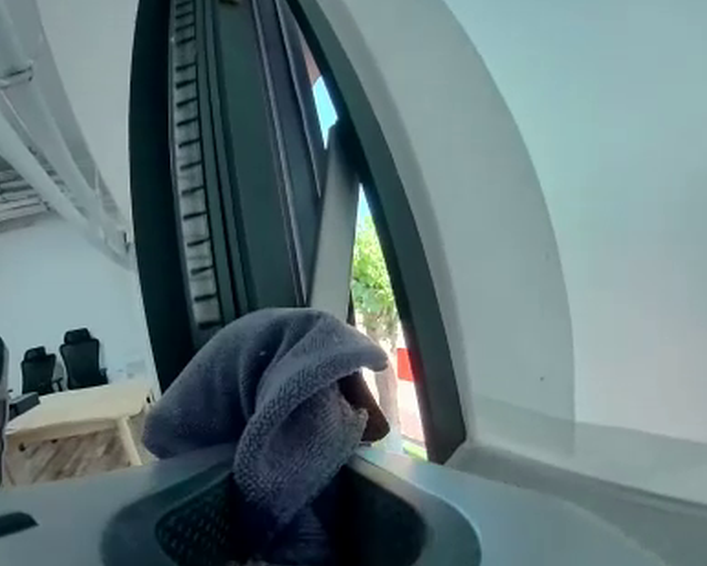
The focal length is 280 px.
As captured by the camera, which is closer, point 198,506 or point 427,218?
point 198,506

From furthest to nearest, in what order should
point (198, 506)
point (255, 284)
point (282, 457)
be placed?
1. point (255, 284)
2. point (282, 457)
3. point (198, 506)

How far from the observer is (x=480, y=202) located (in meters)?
0.186

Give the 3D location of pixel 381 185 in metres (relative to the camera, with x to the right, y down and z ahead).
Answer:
(0.021, -0.068, 0.193)

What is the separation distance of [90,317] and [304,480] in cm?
338.3

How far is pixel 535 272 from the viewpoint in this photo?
6.68 inches

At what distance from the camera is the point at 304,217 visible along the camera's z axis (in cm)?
20.7

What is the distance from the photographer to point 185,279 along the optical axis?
132 mm

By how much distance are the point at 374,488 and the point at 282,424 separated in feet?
0.115

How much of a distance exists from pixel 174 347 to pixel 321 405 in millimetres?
110

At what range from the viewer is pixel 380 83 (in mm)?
203

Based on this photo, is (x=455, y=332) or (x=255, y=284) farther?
(x=455, y=332)

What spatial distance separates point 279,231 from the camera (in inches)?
6.17

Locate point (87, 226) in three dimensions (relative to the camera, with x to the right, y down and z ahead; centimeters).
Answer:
(-192.1, -47.7, 147.0)

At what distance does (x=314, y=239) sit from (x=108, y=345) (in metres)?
3.262

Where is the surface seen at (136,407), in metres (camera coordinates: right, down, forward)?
(-0.932, 0.536, 0.902)

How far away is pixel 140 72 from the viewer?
0.139 meters

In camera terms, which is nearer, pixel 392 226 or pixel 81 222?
pixel 392 226

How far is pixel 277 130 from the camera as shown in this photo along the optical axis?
0.200 meters

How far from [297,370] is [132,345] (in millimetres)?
3242

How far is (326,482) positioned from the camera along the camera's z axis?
7.9 centimetres

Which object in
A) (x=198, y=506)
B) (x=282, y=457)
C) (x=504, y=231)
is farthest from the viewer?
(x=504, y=231)

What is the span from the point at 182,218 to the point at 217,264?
3.3 centimetres
